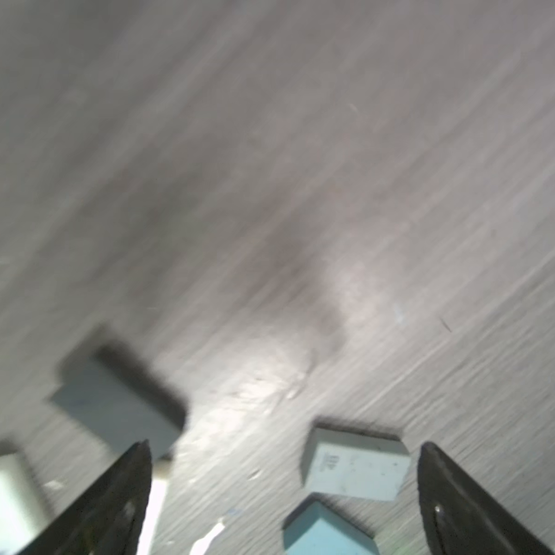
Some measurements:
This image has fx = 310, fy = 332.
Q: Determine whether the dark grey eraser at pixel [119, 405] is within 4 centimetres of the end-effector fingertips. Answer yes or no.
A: No.
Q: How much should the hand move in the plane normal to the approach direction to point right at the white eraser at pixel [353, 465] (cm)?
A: Right: 2.7 centimetres, then down: 4.1 centimetres.
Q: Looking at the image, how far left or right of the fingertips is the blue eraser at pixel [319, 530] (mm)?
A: Right: 13 millimetres.
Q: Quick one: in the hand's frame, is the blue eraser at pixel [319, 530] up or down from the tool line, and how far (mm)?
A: Down: 76 millimetres.
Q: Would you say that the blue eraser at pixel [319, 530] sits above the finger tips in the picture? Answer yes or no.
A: No.
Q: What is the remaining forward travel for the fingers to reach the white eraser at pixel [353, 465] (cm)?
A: 2.6 centimetres.
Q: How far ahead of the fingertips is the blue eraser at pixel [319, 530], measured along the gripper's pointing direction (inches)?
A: 0.8 inches.
